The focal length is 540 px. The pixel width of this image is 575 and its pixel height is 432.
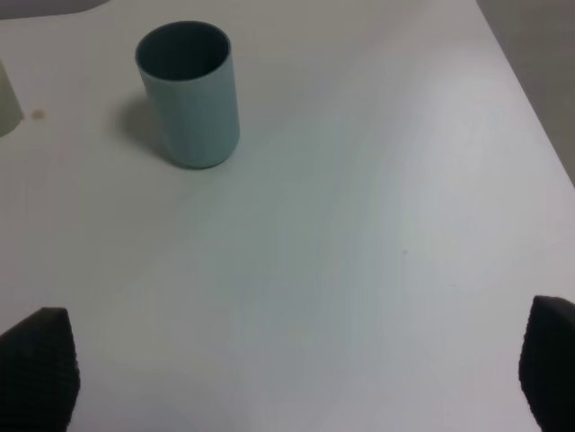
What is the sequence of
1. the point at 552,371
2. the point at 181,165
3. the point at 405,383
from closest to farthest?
the point at 552,371
the point at 405,383
the point at 181,165

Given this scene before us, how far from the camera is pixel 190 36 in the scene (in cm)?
41.5

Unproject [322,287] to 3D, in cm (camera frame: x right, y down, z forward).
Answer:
(2.7, 4.8, 38.2)

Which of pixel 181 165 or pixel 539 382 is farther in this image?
pixel 181 165

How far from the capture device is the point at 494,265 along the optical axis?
1.276 feet

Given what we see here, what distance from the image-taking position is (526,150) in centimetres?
45.9

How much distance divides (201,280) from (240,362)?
6.9 centimetres

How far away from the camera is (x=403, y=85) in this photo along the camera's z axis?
51.5 centimetres

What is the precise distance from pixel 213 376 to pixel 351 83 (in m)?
0.308

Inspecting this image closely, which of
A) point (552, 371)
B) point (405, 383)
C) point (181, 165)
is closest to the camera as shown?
point (552, 371)

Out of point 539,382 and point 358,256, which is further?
point 358,256

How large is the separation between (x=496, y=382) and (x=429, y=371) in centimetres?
4.0

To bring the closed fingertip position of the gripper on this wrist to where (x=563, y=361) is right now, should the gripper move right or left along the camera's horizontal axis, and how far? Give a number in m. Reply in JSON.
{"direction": "right", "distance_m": 0.050}

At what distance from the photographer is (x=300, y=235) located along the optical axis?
0.410 m

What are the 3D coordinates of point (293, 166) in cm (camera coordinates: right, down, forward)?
(0.7, -4.4, 45.4)

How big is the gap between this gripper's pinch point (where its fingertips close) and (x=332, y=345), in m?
0.242

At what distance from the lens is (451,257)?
0.394 m

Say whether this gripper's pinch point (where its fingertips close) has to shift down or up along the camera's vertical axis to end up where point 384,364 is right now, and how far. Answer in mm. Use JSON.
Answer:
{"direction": "down", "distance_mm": 61}

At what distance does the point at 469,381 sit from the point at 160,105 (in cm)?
28.1

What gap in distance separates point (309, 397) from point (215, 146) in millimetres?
208

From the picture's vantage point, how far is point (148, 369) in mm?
348

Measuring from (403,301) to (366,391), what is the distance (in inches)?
2.78

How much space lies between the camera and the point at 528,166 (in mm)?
447

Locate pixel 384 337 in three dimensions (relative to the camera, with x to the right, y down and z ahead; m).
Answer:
(0.066, 0.077, 0.357)

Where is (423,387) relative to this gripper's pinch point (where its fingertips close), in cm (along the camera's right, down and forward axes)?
(8.1, 7.3, 21.7)

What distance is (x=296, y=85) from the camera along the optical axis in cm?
51.9
